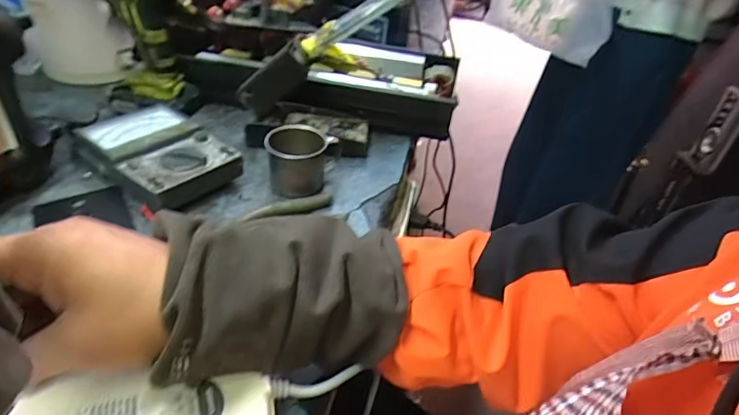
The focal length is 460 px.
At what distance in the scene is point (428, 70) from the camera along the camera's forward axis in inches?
31.42

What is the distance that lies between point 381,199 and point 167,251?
0.323 meters

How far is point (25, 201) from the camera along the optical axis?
50.2cm

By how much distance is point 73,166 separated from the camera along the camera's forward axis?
548 millimetres

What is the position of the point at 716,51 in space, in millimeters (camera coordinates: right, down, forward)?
(1107, -500, 1482)

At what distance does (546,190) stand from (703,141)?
1.897ft

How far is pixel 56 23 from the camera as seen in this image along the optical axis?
0.669m

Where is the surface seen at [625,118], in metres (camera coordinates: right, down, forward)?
(0.684, -0.238, 1.240)

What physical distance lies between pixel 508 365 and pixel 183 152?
15.66 inches

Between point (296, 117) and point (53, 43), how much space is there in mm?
386

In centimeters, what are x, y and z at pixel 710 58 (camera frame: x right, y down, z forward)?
(107.8, -47.2, 146.6)

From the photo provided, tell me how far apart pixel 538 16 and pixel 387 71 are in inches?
18.70

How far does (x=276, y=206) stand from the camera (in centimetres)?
50.8

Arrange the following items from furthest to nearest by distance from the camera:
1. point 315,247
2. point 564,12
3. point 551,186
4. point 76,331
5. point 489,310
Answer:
point 551,186 → point 564,12 → point 489,310 → point 315,247 → point 76,331

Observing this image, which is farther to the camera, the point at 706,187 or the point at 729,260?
the point at 706,187

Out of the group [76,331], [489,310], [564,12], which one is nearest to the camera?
[76,331]

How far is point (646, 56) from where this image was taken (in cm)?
114.7

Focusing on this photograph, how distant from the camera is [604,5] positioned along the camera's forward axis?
3.203ft

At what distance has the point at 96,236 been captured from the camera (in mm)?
247

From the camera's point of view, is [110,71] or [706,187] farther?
[706,187]

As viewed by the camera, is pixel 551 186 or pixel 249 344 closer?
pixel 249 344

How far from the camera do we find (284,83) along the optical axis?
0.641m

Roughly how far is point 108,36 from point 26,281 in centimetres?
57.1
